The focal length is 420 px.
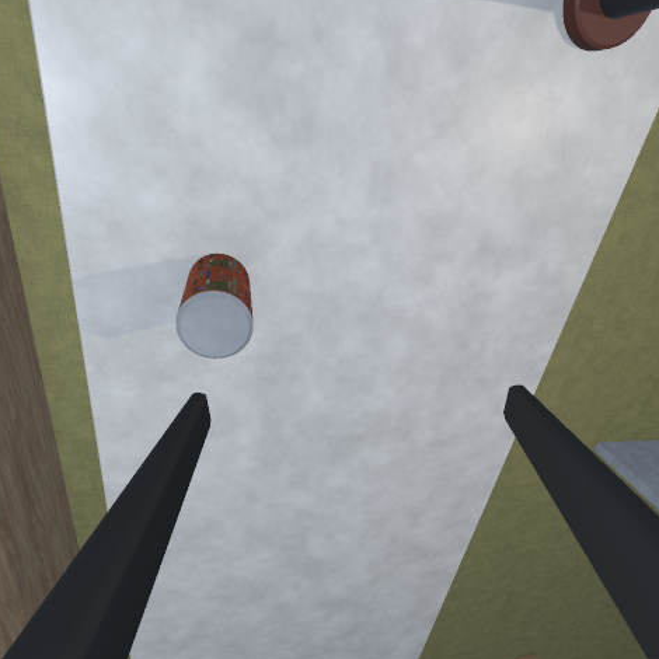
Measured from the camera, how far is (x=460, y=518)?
75.3cm

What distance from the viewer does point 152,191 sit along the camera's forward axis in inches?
16.64

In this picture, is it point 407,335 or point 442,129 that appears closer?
point 442,129

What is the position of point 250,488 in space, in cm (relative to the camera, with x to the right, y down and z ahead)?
(-12.0, 24.2, 62.0)

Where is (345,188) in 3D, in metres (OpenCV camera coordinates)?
(0.017, -0.151, 0.457)

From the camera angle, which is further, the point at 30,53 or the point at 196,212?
the point at 30,53

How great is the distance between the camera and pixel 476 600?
2261mm

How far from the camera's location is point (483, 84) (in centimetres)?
43.9

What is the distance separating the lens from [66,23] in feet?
1.175

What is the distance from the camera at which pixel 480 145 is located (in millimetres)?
465

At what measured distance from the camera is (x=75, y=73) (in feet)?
1.223

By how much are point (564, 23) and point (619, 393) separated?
68.00 inches

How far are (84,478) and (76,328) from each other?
0.567 metres

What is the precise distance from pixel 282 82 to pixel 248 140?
6.1cm

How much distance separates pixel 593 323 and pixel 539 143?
130.1cm

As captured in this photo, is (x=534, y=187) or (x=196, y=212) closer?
(x=196, y=212)

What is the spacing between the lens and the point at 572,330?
5.004 feet
